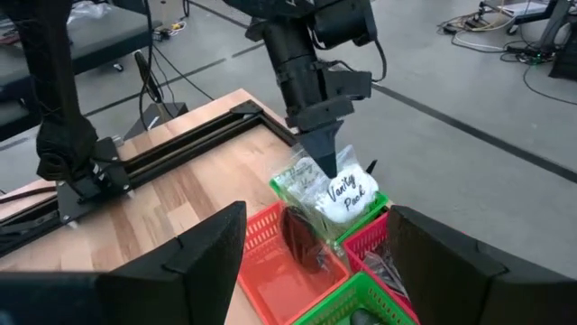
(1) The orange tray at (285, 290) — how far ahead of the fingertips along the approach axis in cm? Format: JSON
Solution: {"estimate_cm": 21.6}
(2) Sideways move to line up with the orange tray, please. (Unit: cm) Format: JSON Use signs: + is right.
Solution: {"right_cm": -1.5}
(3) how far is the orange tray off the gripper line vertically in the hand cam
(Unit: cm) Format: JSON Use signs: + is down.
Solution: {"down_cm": 24.6}
